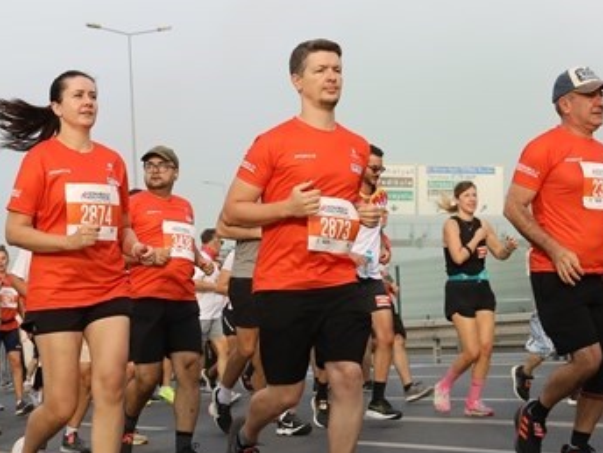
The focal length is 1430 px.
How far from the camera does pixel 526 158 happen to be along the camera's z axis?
7.84m

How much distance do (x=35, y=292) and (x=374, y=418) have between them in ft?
19.7

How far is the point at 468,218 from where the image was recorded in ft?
41.4

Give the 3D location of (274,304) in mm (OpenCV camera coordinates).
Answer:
(-126, 361, 6627)

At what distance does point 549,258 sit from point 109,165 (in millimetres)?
2435

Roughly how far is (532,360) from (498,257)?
1.23 m

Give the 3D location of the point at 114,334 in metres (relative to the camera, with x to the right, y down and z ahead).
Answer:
(-0.87, 0.51, 6.66)

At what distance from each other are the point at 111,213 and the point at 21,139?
878 mm

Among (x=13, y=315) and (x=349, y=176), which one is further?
(x=13, y=315)

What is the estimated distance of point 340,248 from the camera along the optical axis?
655 centimetres

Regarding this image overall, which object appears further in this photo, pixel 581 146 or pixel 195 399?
pixel 195 399

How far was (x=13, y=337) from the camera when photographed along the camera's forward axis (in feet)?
56.4

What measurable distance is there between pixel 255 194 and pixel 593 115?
2.32 m

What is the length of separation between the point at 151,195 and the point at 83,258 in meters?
3.77

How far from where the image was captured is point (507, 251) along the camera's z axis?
11.8m

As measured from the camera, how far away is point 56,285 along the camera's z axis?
6.67 metres

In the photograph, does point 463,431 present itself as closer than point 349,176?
No

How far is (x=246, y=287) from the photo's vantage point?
10613mm

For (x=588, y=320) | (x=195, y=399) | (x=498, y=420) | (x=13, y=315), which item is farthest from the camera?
(x=13, y=315)

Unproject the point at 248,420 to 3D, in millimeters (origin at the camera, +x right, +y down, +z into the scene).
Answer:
(-258, 934, 6895)

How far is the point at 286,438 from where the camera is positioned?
36.3ft

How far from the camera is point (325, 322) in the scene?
6.62 metres

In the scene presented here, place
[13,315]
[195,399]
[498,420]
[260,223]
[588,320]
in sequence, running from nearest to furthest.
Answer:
[260,223] < [588,320] < [195,399] < [498,420] < [13,315]
